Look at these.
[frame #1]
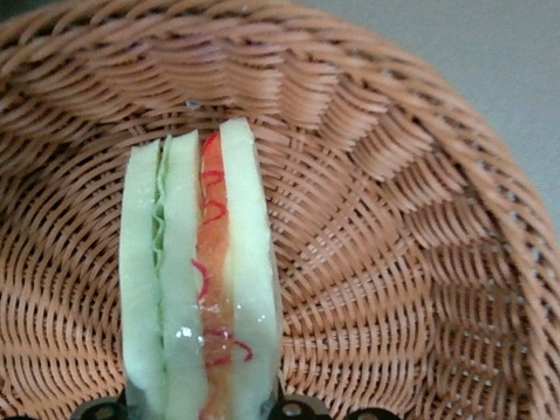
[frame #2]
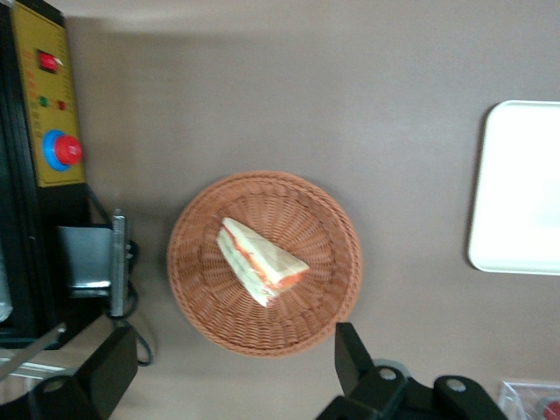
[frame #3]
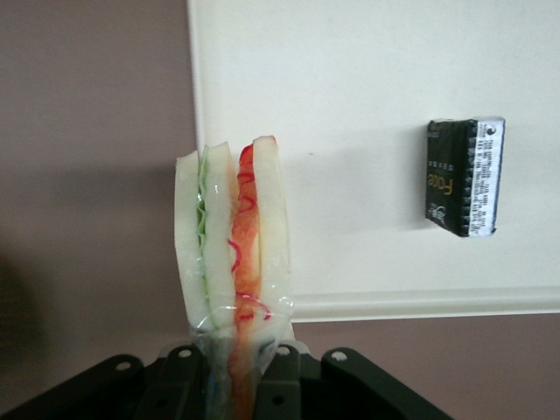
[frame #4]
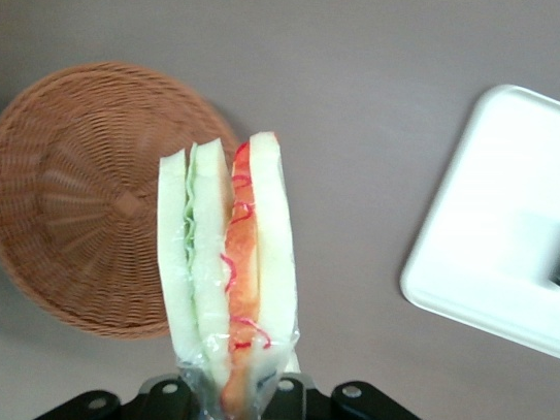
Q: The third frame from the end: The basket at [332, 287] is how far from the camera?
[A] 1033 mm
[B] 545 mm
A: B
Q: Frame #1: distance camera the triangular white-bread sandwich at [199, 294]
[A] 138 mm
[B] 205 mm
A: A
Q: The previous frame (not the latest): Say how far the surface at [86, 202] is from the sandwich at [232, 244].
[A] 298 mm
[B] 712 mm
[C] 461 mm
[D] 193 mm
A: D
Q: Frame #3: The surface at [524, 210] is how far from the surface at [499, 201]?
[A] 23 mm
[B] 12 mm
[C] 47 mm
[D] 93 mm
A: A
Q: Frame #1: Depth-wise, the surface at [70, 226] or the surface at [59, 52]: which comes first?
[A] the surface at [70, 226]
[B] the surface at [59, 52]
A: B
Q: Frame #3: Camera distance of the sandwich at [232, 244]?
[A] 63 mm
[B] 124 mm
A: B
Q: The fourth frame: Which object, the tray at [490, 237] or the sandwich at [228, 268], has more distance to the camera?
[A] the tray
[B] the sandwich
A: A
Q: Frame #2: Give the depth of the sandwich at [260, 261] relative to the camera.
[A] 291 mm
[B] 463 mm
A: B
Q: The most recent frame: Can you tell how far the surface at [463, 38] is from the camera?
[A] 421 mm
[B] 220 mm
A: A
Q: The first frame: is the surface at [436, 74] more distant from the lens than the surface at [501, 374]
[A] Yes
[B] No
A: B
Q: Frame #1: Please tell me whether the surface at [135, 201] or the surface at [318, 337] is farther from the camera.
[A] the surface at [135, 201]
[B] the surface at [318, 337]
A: B
